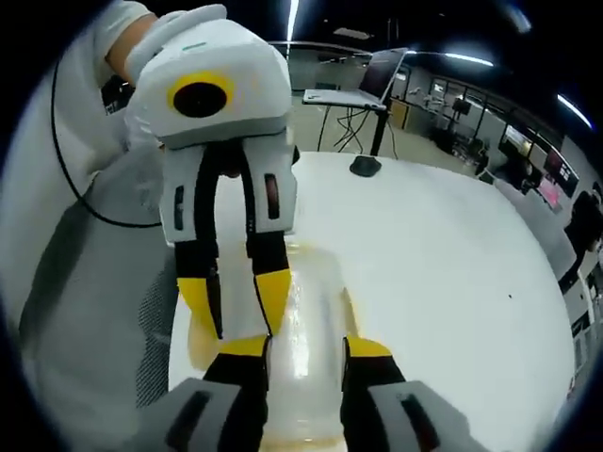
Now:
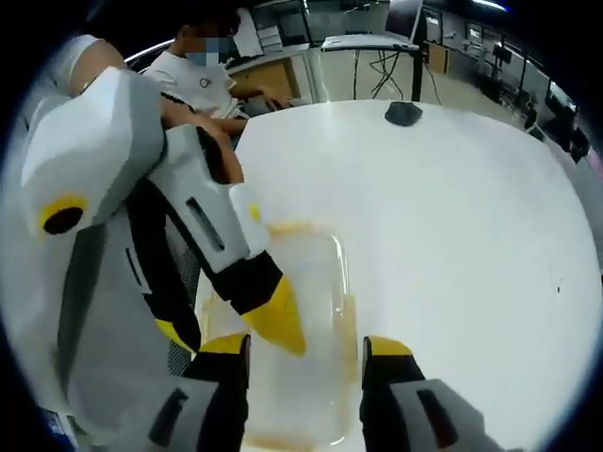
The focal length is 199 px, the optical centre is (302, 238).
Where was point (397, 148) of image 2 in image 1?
[360, 195]
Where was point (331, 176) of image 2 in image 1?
[305, 215]
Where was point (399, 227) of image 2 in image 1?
[365, 257]
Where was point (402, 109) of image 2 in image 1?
[366, 163]
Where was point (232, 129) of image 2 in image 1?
hidden
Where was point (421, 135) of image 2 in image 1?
[382, 183]
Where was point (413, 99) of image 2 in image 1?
[371, 153]
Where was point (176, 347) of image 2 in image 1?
[148, 369]
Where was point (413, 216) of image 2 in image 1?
[376, 248]
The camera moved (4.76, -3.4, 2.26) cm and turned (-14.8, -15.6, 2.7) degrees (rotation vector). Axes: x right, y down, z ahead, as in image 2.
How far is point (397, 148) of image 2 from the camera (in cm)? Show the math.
In image 1: (360, 195)
Lens distortion: too large to triangulate
Depth ≈ 28.7 cm
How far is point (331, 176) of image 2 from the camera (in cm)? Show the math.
In image 1: (305, 215)
Lens distortion: small
Without the rotation = (305, 215) rotated by (14.8, 15.6, -2.7) degrees = (361, 156)
Shift in x = 361 − 331 = 30 px
Pixels from centre = 361 − 302 = 59 px
Depth = (focal length × move right − pixels from centre × move ahead) ÷ shift = (199 × 4.76 − 59 × 2.26) ÷ 30 = (947.24 − 133.34) ÷ 30 = 813.9 ÷ 30 = 27.1 cm
